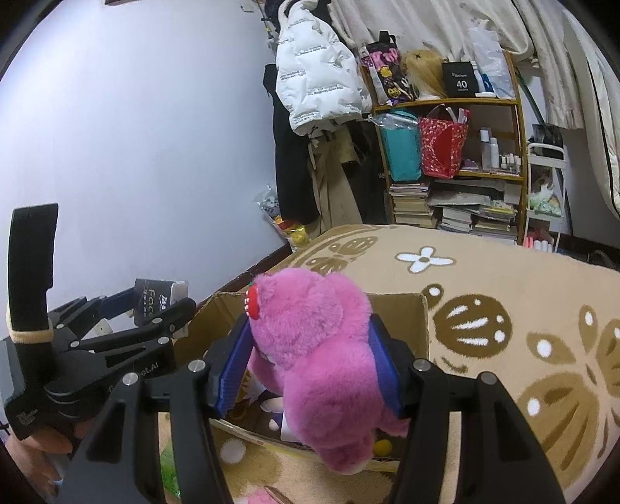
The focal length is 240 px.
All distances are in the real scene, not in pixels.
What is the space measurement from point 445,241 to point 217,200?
103.3 centimetres

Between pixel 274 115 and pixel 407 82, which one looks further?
pixel 274 115

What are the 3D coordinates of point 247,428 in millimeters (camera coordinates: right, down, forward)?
(-70, 194, 214)

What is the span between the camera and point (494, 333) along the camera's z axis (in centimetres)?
23.0

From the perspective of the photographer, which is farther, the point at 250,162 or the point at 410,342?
the point at 250,162

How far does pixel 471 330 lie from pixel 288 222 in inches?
41.94

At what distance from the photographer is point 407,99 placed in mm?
834

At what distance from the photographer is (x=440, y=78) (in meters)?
0.69

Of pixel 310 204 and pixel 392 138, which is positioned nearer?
pixel 392 138

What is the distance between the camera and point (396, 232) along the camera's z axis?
53.8 centimetres

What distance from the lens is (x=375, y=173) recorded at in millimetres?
1167

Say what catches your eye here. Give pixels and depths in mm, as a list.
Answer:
- pink plush bear (314, 357): 95 mm

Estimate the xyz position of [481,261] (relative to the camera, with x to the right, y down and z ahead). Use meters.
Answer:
(0.315, 0.007, 0.356)

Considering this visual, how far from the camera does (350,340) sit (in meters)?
0.10

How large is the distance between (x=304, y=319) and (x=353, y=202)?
44.09 inches

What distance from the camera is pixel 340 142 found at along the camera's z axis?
41.67 inches

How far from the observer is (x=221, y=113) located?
1.00 m

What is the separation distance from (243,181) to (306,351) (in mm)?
1224
